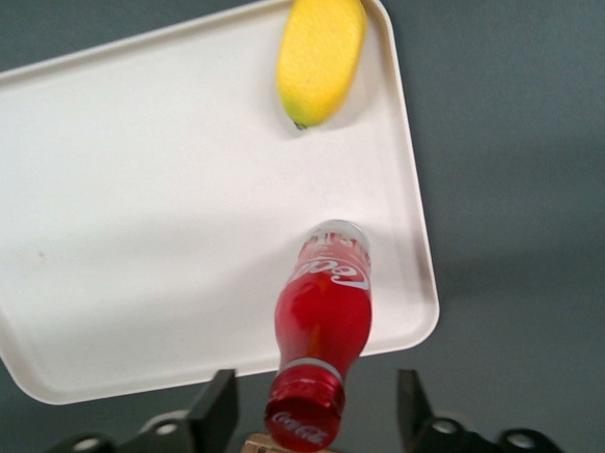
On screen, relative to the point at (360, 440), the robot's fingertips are higher.
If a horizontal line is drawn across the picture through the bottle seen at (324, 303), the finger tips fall below it.
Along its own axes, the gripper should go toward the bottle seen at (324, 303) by 0.4 cm right and 2.4 cm up.
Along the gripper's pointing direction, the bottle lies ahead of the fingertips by 3.5 cm.
